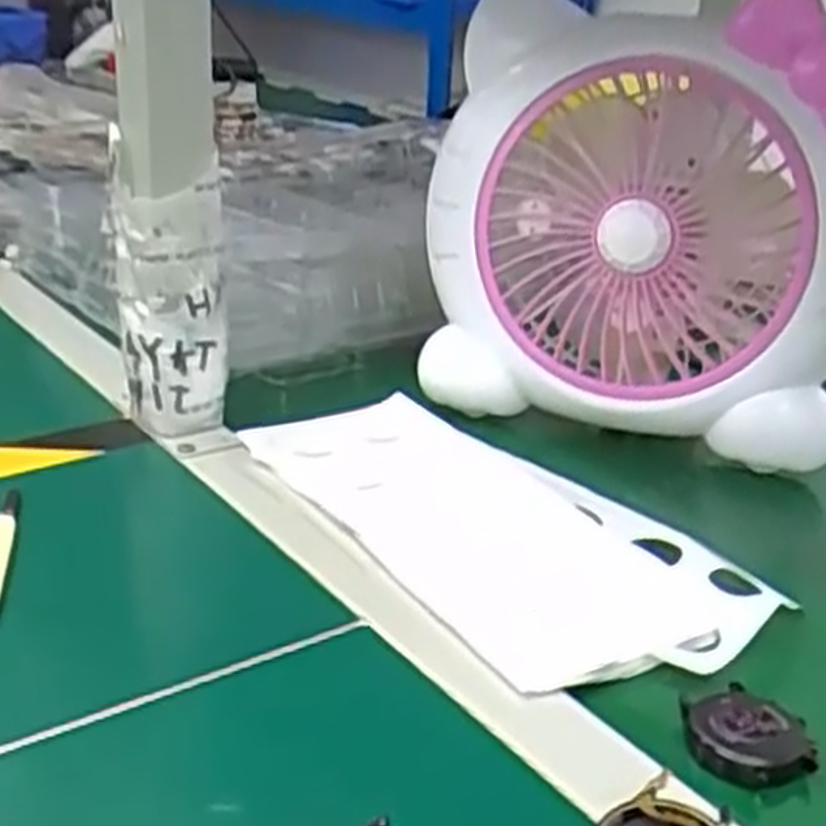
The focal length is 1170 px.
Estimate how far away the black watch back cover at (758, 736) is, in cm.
44.9
